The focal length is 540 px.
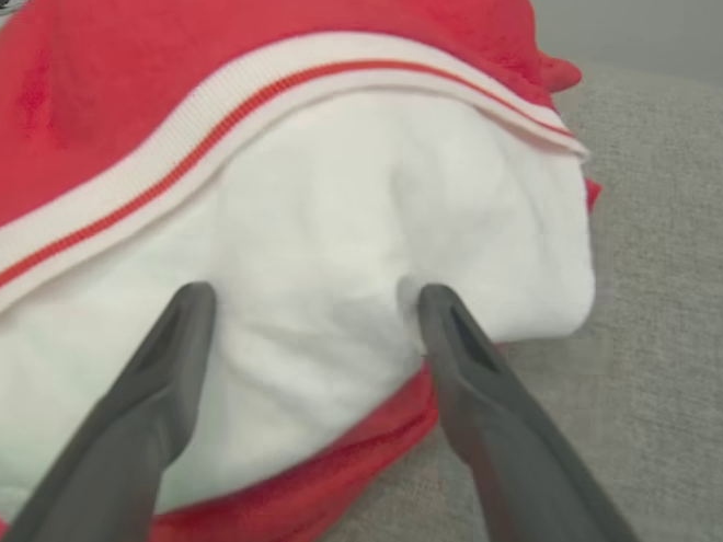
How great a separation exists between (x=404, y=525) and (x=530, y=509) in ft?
0.206

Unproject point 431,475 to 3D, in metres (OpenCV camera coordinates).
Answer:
(0.016, 0.047, 0.125)

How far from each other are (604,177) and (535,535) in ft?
0.478

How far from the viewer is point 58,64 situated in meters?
0.111

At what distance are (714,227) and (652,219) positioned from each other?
18 millimetres

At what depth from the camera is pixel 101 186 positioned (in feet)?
0.329

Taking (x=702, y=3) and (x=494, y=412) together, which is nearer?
(x=494, y=412)

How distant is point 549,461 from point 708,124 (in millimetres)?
180

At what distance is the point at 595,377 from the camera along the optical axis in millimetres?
138

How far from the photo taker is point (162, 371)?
7.9 cm

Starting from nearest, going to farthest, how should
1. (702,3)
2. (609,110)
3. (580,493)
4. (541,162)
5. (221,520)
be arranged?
(580,493), (221,520), (541,162), (609,110), (702,3)

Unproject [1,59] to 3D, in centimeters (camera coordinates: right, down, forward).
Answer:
(-8.6, -5.1, 12.2)

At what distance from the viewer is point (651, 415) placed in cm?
13.1

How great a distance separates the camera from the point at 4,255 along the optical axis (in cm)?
10.0

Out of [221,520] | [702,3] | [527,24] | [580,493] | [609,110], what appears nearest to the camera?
[580,493]

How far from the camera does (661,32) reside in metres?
0.466

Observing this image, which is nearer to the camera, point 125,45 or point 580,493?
point 580,493

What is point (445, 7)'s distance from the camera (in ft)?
0.426

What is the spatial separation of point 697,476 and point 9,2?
4.104 feet

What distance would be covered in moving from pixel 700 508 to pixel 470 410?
0.076 meters

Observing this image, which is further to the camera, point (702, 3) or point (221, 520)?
point (702, 3)

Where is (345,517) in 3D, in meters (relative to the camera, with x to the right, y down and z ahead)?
(-0.004, 0.055, 0.121)

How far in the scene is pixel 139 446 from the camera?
69mm
